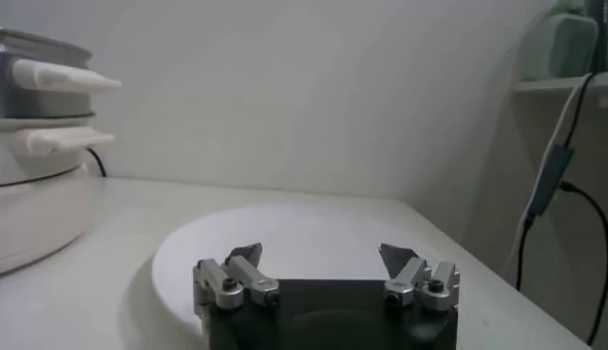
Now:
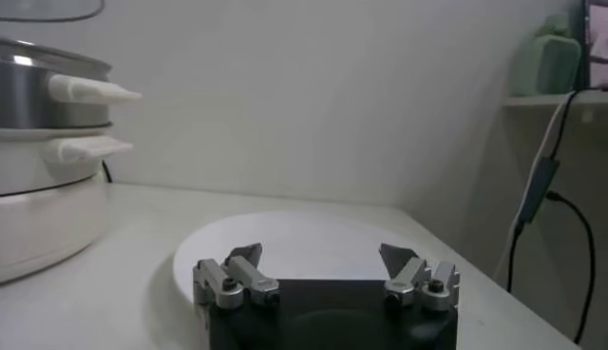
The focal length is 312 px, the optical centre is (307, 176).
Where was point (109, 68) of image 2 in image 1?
[88, 55]
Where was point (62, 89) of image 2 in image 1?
[27, 75]
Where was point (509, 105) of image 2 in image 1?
[519, 90]
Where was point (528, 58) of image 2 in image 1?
[540, 40]
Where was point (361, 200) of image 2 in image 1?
[363, 193]
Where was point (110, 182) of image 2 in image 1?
[105, 177]
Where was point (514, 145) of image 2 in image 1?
[524, 134]
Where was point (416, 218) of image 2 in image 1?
[421, 211]
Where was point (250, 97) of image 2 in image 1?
[245, 87]
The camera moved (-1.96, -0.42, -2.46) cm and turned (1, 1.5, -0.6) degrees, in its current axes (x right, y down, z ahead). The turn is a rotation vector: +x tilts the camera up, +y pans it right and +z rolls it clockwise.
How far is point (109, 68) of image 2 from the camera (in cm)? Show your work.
In image 1: (88, 55)
Lens distortion: small
Without the rotation = (88, 55) rotated by (-1, -1.5, 0.6) degrees = (78, 57)
Disparity in x = 78 − 109 = -31 px
Pixels from centre = 78 − 307 = -229 px
Depth = (focal length × move right − pixels from centre × move ahead) / disparity = (312 × (-1.96) − (-229) × (-2.46)) / (-31) = (-611.52 − 563.34) / (-31) = -1174.86 / (-31) = 37.9 cm
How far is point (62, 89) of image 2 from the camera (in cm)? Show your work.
In image 1: (27, 75)
Lens distortion: small
Without the rotation = (27, 75) rotated by (-1, -1.5, 0.6) degrees = (15, 76)
Disparity in x = 15 − 62 = -47 px
Pixels from centre = 15 − 307 = -292 px
Depth = (focal length × move right − pixels from centre × move ahead) / disparity = (312 × (-1.96) − (-292) × (-2.46)) / (-47) = (-611.52 − 718.32) / (-47) = -1329.84 / (-47) = 28.3 cm
